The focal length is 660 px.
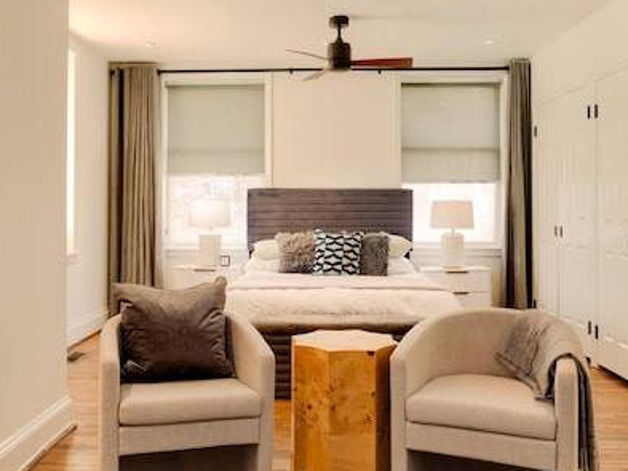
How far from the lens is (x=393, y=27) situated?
5.58 meters

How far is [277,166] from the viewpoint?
22.3ft

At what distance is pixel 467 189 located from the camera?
6962mm

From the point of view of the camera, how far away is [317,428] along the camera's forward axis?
2501mm

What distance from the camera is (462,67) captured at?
22.4ft

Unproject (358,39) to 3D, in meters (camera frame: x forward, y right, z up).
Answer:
(5.88, 0.39, 1.72)

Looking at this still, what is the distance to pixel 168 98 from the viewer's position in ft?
22.9

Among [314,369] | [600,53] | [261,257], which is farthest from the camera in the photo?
[261,257]

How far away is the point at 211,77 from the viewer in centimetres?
686

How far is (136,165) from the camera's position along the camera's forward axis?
668 cm

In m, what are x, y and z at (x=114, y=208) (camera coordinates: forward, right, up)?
(6.72, -2.02, 0.27)

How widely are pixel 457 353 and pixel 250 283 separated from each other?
2271 millimetres

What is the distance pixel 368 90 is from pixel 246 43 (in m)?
1.38

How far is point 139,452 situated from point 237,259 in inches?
179

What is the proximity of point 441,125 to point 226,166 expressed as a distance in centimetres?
228

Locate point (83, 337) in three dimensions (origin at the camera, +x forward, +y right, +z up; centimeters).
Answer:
(606, -211, -94)

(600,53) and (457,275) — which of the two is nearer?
(600,53)

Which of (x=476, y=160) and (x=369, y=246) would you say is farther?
(x=476, y=160)

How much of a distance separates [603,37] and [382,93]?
2321mm

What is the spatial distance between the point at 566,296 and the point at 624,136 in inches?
61.6

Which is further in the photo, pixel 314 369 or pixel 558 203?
pixel 558 203

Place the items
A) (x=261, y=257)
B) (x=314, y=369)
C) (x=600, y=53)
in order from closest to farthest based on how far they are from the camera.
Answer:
(x=314, y=369)
(x=600, y=53)
(x=261, y=257)

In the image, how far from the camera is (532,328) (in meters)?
2.65
